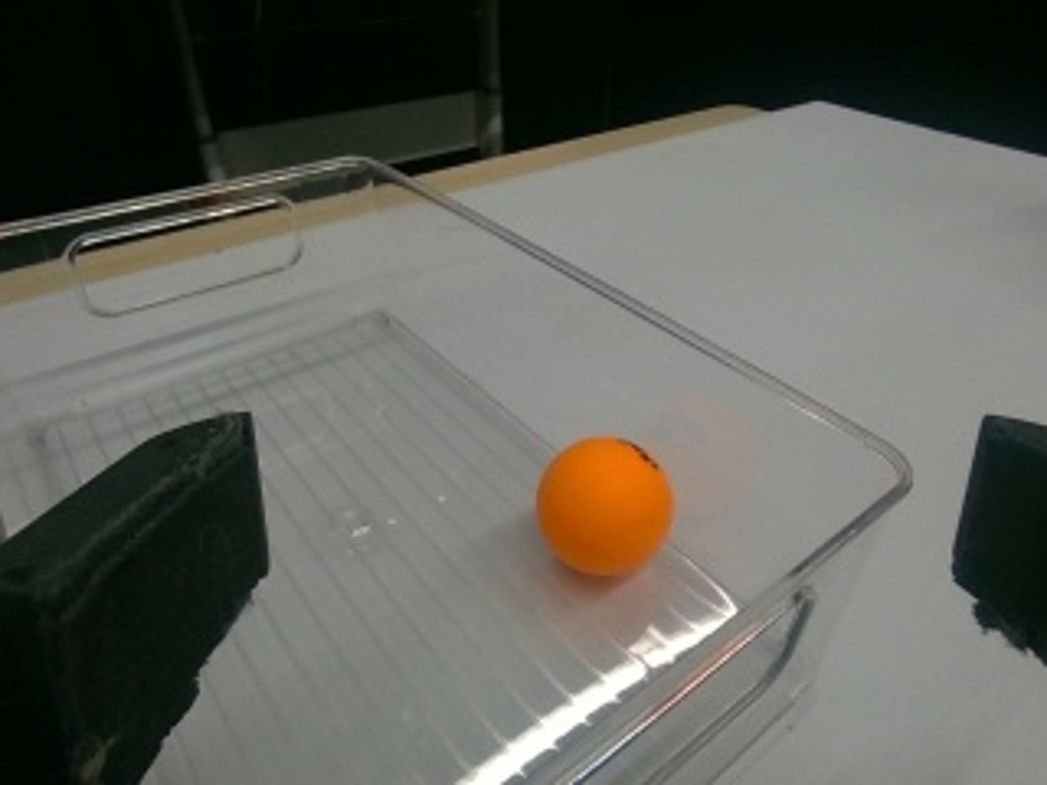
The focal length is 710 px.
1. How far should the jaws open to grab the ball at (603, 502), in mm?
39 mm
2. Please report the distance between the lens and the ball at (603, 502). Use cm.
20.0 cm
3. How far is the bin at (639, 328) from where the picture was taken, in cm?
20.7 cm
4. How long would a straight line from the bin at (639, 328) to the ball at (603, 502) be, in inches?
2.0 in
